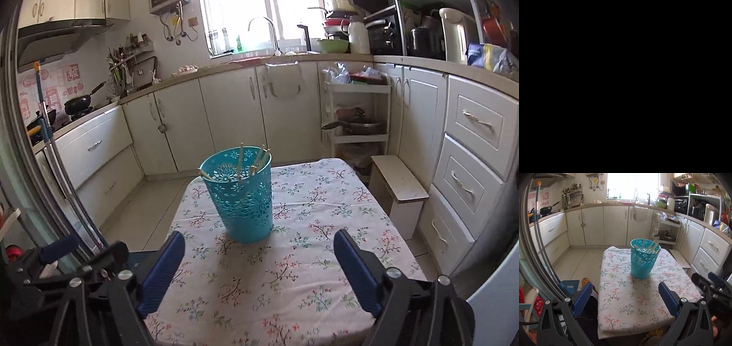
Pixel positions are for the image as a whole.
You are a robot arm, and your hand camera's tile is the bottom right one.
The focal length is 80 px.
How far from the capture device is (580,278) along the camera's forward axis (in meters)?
0.877

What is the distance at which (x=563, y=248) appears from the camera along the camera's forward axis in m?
1.169

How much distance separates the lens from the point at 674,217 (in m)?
0.877

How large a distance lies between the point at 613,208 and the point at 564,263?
1.140 m

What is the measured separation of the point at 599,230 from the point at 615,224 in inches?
10.98

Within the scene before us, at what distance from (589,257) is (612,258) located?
866 millimetres

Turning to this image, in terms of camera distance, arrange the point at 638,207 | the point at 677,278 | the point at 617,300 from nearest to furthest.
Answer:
the point at 617,300 < the point at 677,278 < the point at 638,207

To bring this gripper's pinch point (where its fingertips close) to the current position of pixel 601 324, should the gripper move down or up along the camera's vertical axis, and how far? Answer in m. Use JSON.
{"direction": "down", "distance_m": 0.184}

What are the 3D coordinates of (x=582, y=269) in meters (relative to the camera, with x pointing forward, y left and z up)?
(1.013, 0.572, -0.129)

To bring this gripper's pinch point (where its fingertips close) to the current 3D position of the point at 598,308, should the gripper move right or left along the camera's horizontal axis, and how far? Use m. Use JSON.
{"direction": "left", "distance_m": 0.095}

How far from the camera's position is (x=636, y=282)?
0.375 meters

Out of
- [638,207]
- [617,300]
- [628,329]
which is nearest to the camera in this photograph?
[628,329]

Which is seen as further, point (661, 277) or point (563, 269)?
point (563, 269)

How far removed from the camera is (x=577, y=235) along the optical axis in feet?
4.113

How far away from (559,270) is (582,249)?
0.621m

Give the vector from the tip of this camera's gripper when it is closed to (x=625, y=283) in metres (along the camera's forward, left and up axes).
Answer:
(0.234, -0.004, -0.077)

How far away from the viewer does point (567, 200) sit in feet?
3.561

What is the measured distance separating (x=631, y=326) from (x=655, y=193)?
1.990 m

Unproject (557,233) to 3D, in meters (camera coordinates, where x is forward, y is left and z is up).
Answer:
(0.913, 1.046, 0.398)

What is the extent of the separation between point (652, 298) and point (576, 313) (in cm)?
31.2

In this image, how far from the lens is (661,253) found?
0.594 metres

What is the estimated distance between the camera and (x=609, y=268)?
438 millimetres

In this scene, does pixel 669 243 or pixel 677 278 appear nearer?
pixel 677 278

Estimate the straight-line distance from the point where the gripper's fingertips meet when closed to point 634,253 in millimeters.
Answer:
210

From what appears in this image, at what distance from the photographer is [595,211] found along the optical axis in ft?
3.372

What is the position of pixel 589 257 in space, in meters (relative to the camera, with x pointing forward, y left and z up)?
(1.222, 0.556, 0.034)

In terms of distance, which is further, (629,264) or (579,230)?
(579,230)
